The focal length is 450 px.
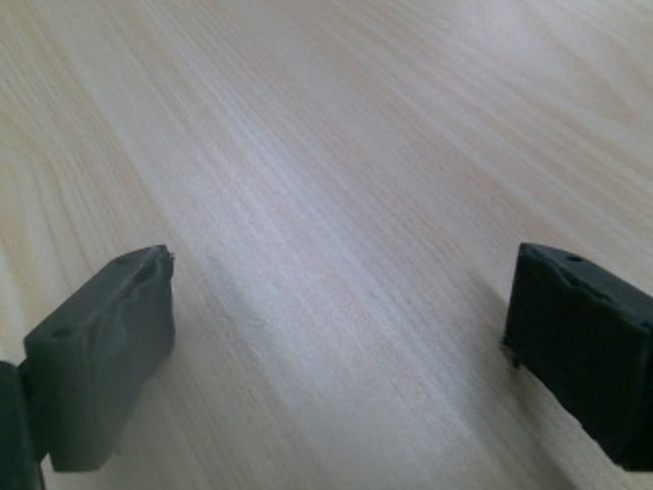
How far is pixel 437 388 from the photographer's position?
0.099 meters

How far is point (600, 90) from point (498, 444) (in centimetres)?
11.7

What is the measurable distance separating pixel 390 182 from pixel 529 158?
42mm

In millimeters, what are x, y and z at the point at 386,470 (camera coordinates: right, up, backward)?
(12, -46, -91)

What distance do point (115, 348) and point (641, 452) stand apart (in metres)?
0.076

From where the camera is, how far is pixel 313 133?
5.28 inches

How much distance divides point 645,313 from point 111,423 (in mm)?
77

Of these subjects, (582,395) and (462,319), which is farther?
(462,319)

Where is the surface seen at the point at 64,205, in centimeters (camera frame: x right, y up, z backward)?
(-7.3, 1.1, -11.9)

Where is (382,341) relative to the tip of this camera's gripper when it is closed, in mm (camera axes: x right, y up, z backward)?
(11, -16, 9)

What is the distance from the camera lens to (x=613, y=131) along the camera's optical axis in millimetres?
138

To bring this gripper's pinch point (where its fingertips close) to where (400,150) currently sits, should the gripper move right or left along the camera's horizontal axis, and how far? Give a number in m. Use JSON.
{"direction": "right", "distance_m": 0.019}

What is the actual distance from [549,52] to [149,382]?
16.2 centimetres

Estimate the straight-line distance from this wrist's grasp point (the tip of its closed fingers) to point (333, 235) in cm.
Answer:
1.0

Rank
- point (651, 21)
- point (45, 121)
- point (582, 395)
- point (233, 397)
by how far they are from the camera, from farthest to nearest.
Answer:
point (651, 21) > point (45, 121) > point (233, 397) > point (582, 395)

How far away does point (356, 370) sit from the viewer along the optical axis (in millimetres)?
100

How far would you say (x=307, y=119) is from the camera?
13.7 cm

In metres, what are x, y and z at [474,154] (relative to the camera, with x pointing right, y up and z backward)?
(0.043, 0.027, -0.132)

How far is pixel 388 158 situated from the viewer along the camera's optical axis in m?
0.130

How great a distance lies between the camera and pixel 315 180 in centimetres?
12.5

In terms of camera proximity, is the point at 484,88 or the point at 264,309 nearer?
the point at 264,309

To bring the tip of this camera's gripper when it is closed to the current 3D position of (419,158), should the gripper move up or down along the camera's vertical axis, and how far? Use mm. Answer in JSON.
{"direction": "up", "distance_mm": 32}

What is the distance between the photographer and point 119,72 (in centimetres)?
14.5

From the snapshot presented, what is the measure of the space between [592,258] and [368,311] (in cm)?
6.0

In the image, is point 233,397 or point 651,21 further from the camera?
point 651,21

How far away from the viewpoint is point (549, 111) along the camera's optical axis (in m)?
0.142

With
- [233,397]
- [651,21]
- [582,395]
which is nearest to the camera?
[582,395]
